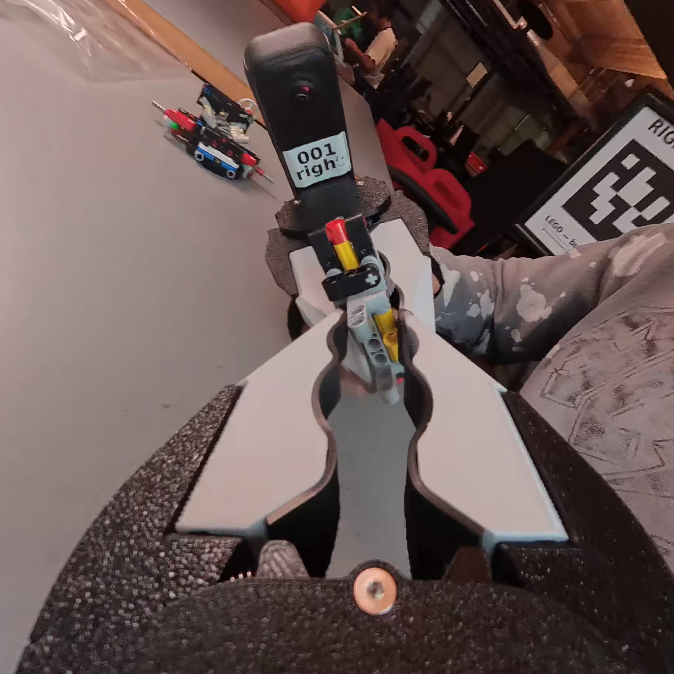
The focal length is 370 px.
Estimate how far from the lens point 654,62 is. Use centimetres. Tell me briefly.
In camera coordinates, point 654,62 has a depth of 391.1 cm.
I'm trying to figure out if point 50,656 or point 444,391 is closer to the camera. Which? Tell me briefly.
Comparing point 50,656 with point 444,391, the nearer to the camera is point 50,656.
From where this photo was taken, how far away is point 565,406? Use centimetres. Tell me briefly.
The estimated depth of point 565,406 from the camera is 27.2 cm.
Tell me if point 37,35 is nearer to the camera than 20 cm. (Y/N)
N
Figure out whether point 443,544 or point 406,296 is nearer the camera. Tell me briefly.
Depth-wise, of point 406,296 and point 443,544, the nearer is point 443,544.
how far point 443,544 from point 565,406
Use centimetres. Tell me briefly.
The distance from point 443,544 to point 565,406 is 26.1 cm.
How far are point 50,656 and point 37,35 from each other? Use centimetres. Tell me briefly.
A straight line from point 50,656 to point 37,35 would be 50.5 cm long.
